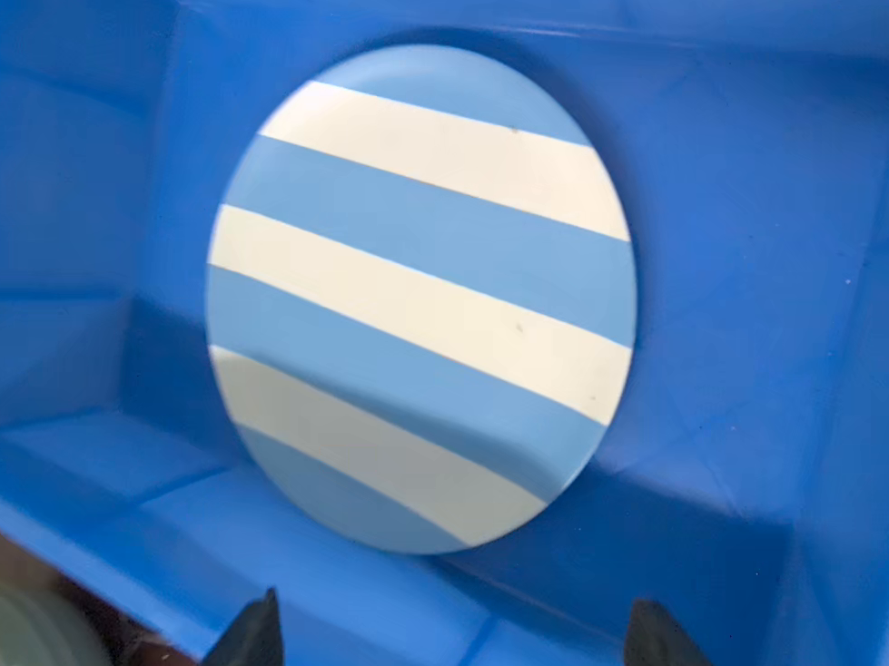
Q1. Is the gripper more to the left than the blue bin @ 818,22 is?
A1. Yes.

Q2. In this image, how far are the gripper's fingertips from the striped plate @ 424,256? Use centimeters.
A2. Approx. 17.8 centimeters.

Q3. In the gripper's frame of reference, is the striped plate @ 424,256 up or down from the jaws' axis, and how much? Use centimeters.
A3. 2.2 centimeters down.

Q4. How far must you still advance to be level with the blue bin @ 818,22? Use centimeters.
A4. Approx. 15.2 centimeters.

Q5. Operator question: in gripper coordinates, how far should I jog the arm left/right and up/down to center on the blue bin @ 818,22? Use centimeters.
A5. 12.4 centimeters right, 6.8 centimeters up.

